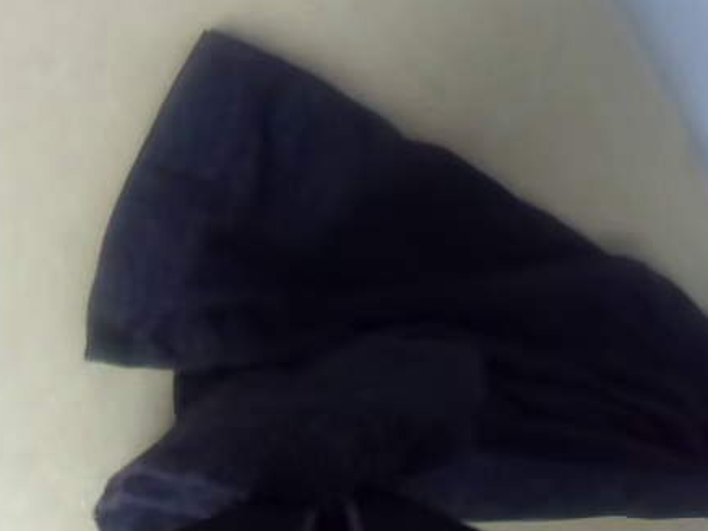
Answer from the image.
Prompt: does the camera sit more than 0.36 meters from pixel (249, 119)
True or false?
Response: False.

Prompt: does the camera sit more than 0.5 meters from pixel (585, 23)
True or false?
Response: False.

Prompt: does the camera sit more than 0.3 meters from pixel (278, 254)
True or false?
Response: False.

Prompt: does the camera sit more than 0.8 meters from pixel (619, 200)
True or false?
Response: False.

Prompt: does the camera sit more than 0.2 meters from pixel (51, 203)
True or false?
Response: False.

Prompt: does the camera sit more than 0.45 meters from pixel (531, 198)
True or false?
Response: False.

